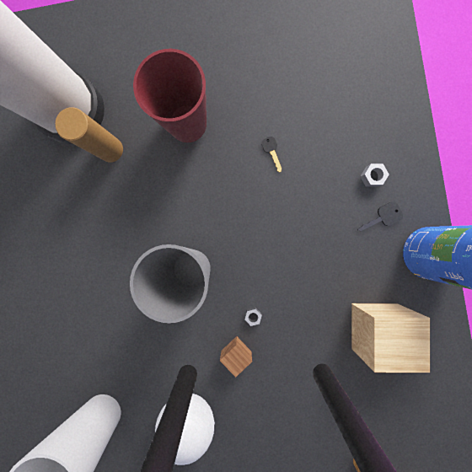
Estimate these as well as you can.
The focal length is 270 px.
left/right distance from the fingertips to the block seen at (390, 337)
right 155 millimetres
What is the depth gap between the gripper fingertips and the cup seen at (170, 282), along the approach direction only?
~172 millimetres
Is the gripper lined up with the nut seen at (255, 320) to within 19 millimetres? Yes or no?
no
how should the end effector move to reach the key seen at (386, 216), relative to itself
right 182 millimetres; up 93 millimetres; forward 197 millimetres
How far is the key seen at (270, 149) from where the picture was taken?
~343 millimetres
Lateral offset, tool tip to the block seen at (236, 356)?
left 11 millimetres
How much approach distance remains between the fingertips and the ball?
~132 millimetres
